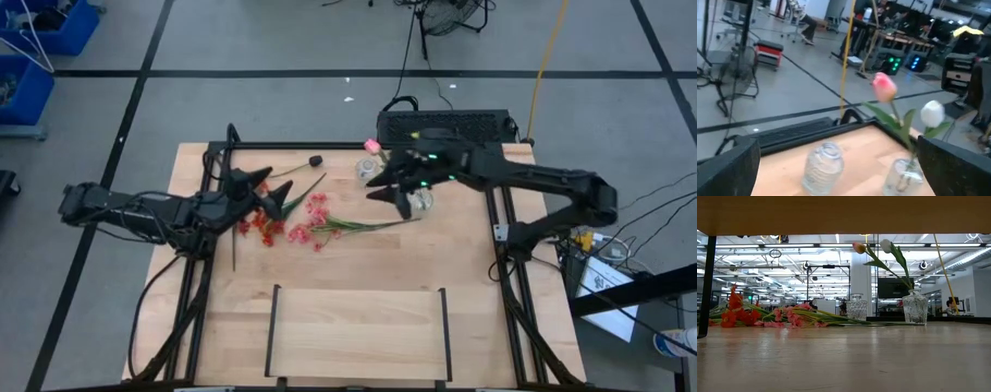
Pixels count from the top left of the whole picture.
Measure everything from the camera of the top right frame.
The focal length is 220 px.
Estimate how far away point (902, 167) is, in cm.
46.4
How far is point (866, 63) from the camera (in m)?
4.52
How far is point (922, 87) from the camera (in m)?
4.79
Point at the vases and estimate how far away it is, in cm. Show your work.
Position in the image: (822, 169)
Edge pixels: (808, 192), (836, 144)
Apparent size = √((836 − 808)² + (192 − 144)²) = 56 px
Physical size ≈ 10.9 cm
Distance = focal length × physical size ÷ apparent size = 220 × 10.9 ÷ 56 = 42.8 cm
